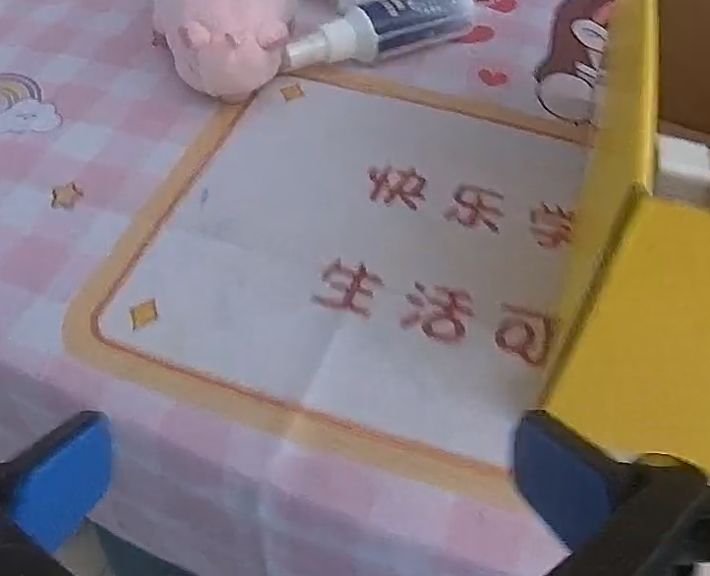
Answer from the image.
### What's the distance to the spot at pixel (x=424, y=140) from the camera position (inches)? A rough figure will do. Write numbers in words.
Fourteen inches.

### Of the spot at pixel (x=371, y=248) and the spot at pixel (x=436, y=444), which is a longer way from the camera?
The spot at pixel (x=371, y=248).

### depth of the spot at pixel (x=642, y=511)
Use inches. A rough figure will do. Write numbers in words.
Three inches.

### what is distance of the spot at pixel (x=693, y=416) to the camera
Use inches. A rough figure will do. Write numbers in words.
Nine inches.

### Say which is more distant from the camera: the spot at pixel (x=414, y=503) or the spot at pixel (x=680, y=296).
The spot at pixel (x=414, y=503).

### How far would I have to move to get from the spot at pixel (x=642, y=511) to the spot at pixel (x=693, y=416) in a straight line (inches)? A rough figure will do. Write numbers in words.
Six inches.

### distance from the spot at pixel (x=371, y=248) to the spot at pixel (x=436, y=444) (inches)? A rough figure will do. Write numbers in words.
Four inches.

